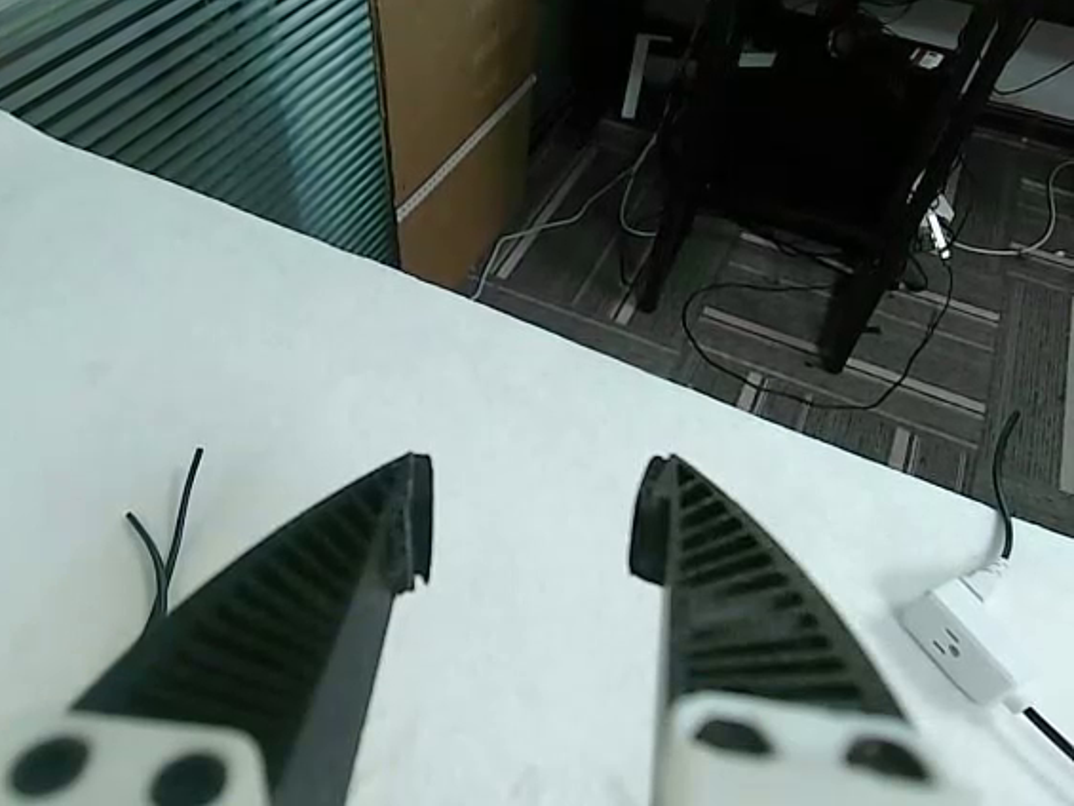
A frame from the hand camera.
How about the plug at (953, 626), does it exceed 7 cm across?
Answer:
nope
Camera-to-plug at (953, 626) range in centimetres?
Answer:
37.2 cm
